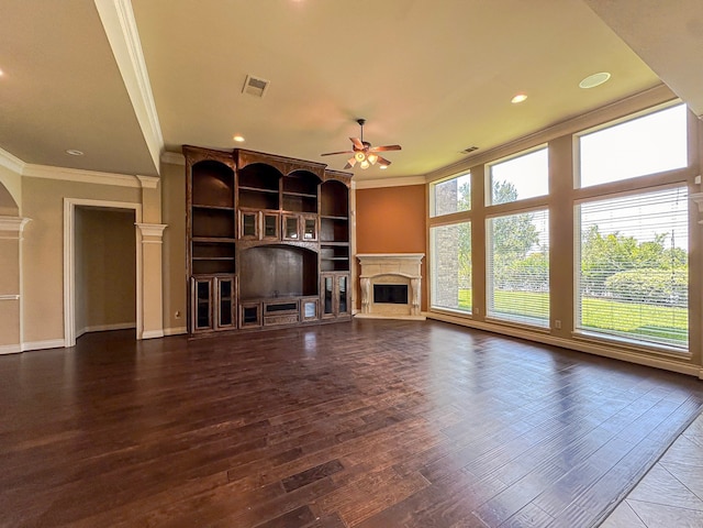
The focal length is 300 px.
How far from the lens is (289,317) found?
5.95 metres

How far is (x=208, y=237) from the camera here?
18.3 feet

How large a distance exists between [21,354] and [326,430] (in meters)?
4.87

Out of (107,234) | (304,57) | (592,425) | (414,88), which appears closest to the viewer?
(592,425)

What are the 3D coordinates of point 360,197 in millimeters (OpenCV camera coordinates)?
(230, -1637, 7312)

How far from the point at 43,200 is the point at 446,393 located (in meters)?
6.20

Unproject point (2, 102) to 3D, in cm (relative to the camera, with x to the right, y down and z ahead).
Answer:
(-310, -143, 263)

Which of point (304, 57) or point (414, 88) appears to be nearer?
point (304, 57)

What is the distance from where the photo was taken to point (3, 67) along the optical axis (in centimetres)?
216

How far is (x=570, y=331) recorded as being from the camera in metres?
4.39

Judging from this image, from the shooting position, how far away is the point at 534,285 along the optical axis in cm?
492

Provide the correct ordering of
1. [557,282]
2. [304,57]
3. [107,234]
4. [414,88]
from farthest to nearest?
[107,234]
[557,282]
[414,88]
[304,57]

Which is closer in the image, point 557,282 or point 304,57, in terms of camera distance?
point 304,57

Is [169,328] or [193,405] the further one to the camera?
[169,328]

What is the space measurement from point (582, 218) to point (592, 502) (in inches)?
155

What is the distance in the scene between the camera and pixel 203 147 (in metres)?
5.18

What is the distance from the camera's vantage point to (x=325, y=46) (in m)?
2.74

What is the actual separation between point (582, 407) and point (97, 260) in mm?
7755

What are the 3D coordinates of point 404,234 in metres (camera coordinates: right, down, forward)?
(1.28, -0.70, 7.11)

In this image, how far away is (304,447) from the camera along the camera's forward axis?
2061mm

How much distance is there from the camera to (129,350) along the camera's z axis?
441 cm

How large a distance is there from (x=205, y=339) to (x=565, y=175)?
6.25 m

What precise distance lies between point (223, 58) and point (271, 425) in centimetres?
337
